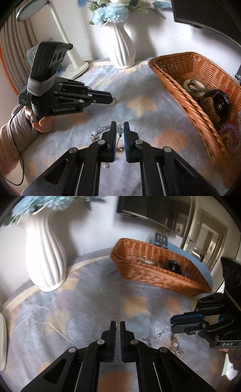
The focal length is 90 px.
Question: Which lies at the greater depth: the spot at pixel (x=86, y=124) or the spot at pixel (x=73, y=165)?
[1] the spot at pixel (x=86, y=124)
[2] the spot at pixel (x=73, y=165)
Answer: 1

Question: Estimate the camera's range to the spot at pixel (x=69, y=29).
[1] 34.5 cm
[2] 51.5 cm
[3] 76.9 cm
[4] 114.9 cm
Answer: 1

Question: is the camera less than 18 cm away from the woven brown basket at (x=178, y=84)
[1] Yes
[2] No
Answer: 1

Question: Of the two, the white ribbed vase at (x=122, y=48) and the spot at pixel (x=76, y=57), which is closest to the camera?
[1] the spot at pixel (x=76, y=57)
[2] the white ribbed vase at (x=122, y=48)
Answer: 2

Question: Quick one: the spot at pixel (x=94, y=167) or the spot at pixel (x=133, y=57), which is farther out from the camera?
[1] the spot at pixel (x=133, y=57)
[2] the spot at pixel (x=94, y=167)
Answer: 1

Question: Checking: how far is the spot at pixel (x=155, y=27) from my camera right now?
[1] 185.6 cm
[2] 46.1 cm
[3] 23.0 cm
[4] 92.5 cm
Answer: 3

